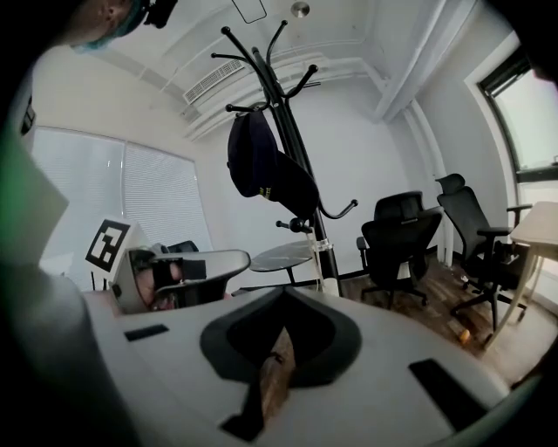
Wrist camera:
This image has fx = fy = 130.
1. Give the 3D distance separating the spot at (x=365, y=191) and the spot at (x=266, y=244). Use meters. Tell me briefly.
1.5 metres or so.
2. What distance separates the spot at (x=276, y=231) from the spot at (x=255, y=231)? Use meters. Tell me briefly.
Just about 0.3 metres.
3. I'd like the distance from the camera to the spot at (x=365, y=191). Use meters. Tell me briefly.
Roughly 1.5 metres.
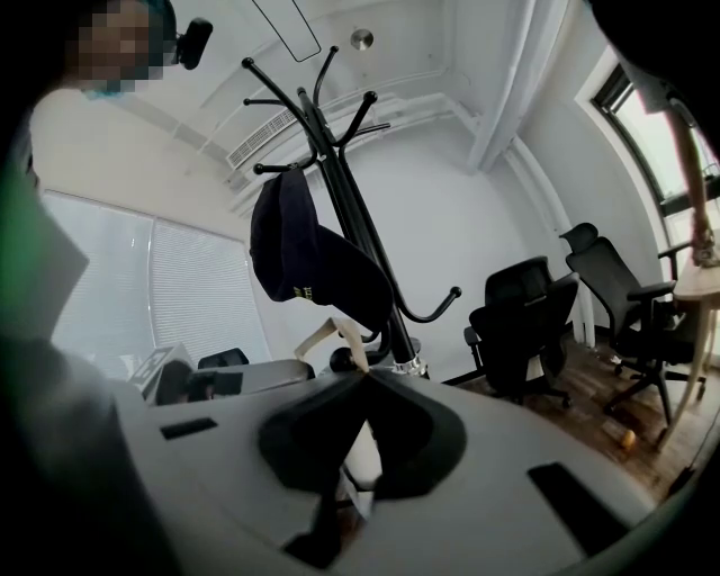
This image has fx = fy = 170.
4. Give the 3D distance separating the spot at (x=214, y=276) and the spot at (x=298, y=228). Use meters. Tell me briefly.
1.9 metres or so.
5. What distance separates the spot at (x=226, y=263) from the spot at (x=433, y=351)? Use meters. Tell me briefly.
Just about 2.3 metres.
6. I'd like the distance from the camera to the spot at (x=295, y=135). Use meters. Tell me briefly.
Roughly 1.3 metres.
